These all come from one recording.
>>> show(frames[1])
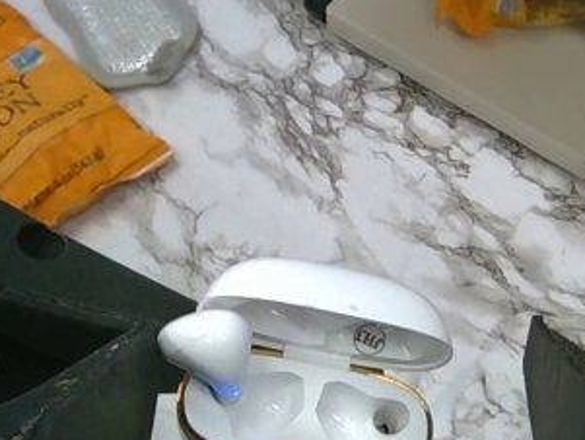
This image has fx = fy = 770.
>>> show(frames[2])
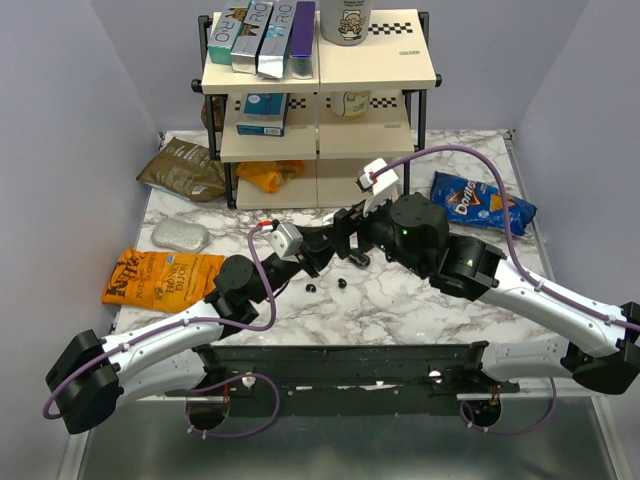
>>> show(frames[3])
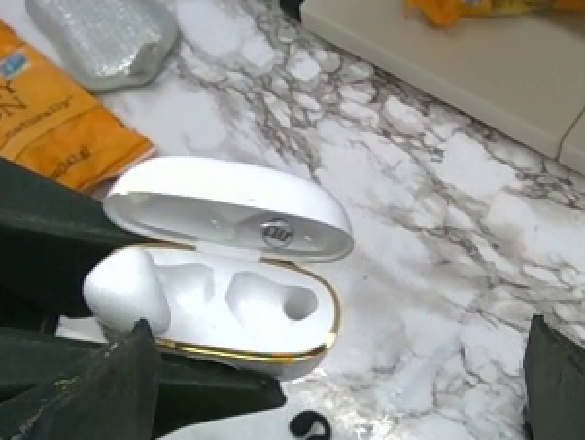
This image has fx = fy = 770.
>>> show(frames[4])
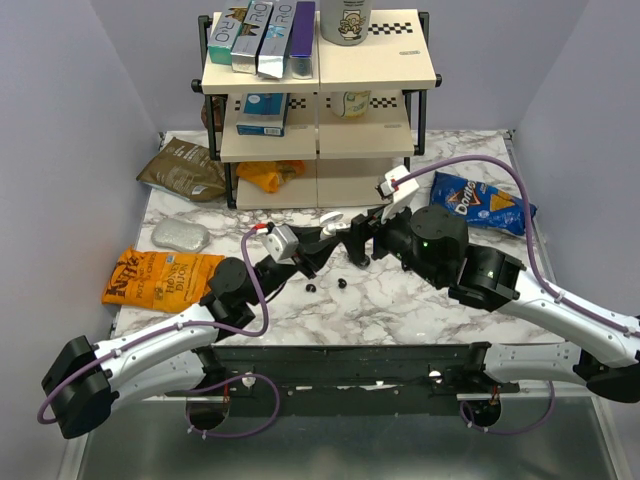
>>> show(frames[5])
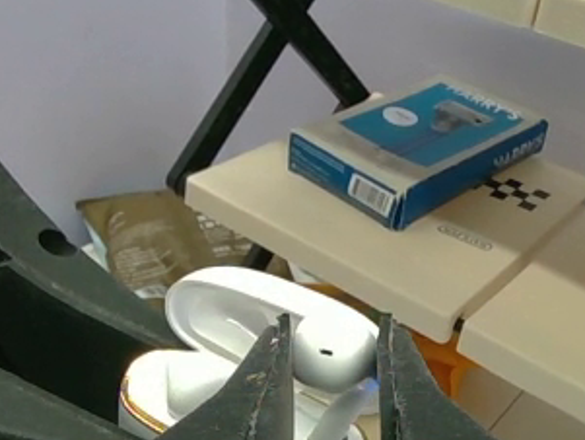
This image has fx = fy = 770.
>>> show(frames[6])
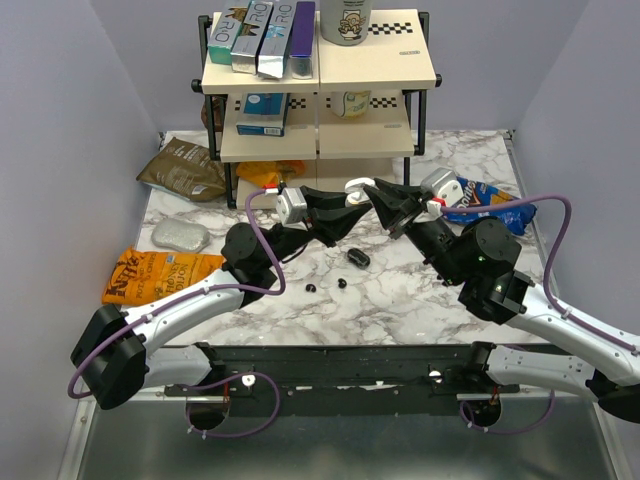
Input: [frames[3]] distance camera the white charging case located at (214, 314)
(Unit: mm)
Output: 165
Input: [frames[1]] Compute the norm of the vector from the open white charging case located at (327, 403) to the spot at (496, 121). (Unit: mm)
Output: 402
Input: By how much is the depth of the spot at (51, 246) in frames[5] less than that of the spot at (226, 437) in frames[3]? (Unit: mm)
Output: 286
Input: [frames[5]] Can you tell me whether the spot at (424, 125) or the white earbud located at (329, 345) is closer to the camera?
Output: white earbud located at (329, 345)
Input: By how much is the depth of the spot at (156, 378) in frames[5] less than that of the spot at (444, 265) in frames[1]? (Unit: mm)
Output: 337
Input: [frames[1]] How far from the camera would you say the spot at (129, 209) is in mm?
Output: 560
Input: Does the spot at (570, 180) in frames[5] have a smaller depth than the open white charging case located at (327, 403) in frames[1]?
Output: No.
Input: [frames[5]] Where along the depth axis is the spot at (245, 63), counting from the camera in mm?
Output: 600
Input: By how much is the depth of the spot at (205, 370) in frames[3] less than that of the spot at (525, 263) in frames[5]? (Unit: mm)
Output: 345
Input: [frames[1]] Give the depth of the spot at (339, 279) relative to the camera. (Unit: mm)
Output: 154
